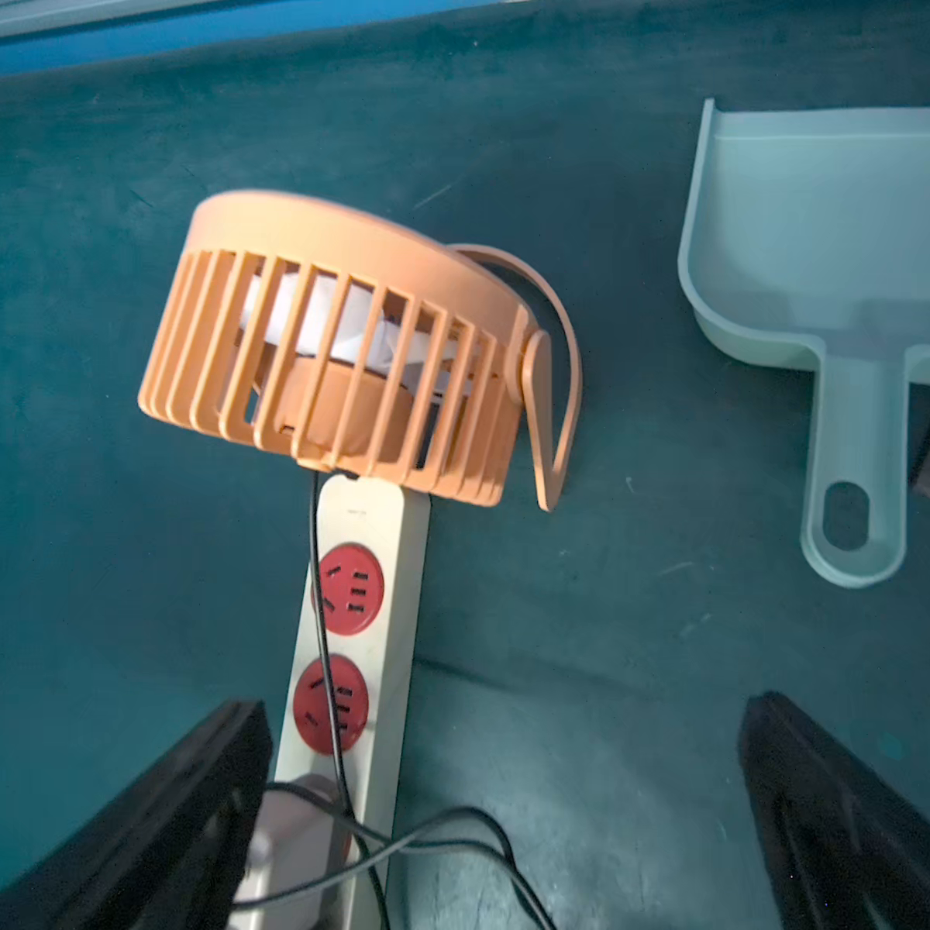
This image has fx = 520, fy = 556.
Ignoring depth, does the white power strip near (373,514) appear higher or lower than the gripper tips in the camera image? higher
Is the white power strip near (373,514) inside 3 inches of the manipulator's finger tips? no
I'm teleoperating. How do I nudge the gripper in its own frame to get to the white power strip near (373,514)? 2.3 inches to the left, 1.7 inches down and 5.5 inches forward
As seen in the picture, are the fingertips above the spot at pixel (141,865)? yes
